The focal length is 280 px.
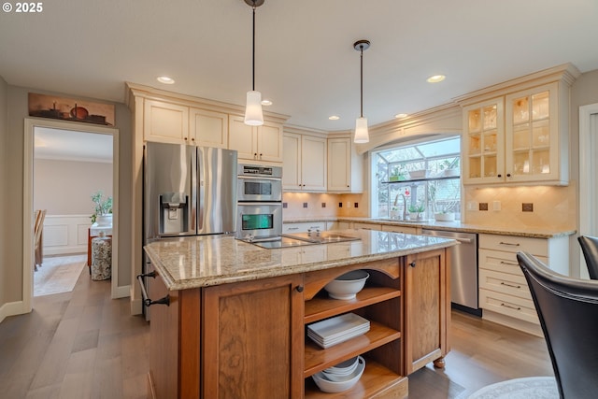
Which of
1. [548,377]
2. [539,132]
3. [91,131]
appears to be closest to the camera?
[548,377]

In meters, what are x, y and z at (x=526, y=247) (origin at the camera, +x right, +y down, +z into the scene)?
(2.06, 0.43, 2.55)

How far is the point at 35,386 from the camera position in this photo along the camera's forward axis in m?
1.80

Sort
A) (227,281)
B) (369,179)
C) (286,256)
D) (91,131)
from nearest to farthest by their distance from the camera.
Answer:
(227,281)
(286,256)
(91,131)
(369,179)

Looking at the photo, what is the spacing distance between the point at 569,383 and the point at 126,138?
4.25 m

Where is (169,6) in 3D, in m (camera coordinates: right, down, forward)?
(-0.80, -1.19, 1.74)

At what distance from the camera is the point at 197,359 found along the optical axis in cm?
104

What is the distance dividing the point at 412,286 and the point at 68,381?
2324mm

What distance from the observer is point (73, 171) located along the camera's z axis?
687 centimetres

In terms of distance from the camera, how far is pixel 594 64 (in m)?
2.48

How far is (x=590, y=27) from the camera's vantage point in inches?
76.8

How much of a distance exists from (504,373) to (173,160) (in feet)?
10.7

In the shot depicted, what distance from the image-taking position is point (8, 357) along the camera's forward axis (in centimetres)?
212

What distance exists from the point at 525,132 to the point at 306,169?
9.19 feet

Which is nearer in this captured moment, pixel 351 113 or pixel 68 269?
pixel 351 113

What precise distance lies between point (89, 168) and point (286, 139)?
568cm

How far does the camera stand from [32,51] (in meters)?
2.26

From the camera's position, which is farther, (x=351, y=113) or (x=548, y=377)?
(x=351, y=113)

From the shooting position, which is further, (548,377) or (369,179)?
(369,179)

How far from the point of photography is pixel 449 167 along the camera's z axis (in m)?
3.88

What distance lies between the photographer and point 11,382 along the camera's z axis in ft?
6.00

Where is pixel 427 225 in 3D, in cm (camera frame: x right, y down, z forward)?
(147, 30, 322)

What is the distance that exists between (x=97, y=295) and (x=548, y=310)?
14.2 ft
